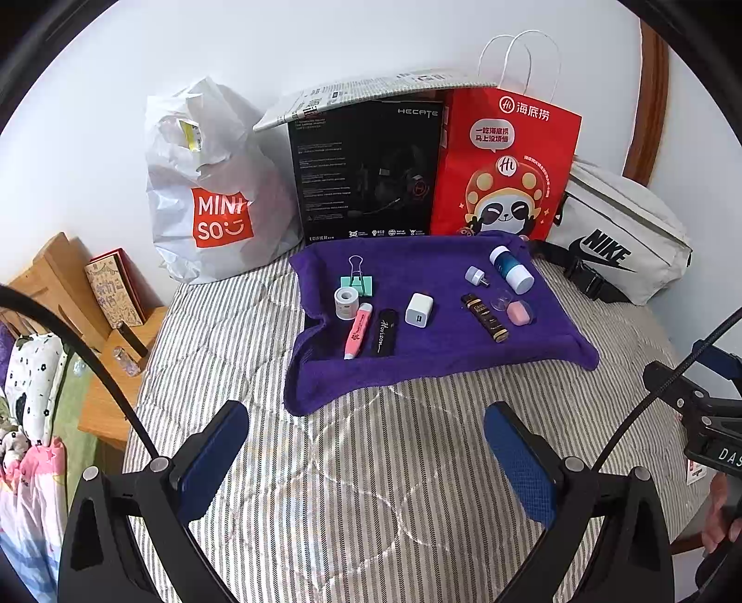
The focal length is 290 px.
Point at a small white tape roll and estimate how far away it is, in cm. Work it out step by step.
Position in the image: (346, 296)
Edge pixels: (345, 286), (347, 320)
Apparent size = sqrt((347 - 345)^2 + (320 - 286)^2) = 34 px
Real size ≈ 4.0 cm
Distance from the camera = focal length * real size / apparent size = 290 * 4.0 / 34 = 34.1 cm
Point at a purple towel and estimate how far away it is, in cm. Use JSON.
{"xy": [406, 266], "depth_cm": 40.9}
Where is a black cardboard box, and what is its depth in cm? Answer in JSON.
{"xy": [364, 160], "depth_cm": 34.9}
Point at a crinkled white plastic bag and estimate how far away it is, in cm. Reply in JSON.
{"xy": [222, 210], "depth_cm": 30.6}
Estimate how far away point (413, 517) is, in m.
0.21
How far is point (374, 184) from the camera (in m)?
0.38
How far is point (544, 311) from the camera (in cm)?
34.0
